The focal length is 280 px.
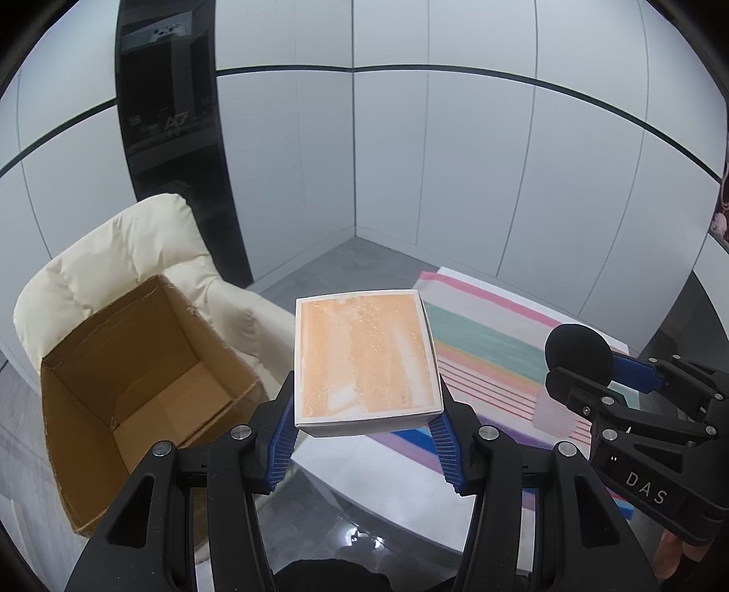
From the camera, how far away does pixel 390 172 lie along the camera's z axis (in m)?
1.314

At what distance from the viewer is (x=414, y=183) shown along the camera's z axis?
1.265 meters

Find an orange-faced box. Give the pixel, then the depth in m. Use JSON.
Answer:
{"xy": [364, 360], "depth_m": 0.095}

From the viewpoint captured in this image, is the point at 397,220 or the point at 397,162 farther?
the point at 397,220

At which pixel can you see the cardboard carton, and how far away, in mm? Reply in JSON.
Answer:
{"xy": [136, 391], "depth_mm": 380}

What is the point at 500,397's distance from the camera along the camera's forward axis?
1.292 feet

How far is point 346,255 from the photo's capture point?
61.07 inches

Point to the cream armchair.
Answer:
(118,255)

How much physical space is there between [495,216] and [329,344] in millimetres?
1240

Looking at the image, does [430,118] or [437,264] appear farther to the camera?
[437,264]

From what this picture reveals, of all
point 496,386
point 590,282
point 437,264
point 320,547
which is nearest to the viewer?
point 496,386

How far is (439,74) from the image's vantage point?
2.765 ft

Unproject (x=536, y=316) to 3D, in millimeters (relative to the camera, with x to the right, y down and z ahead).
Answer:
(381, 19, 530)

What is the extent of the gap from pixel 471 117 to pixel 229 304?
1129 mm

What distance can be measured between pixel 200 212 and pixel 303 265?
2.208 ft

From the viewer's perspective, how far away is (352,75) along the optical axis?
1.063 metres

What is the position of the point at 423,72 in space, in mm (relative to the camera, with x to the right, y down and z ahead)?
(264, -1033, 878)

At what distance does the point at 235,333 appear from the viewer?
493 millimetres

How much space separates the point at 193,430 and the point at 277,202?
1035 mm

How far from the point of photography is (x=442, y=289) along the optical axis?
59.6 cm
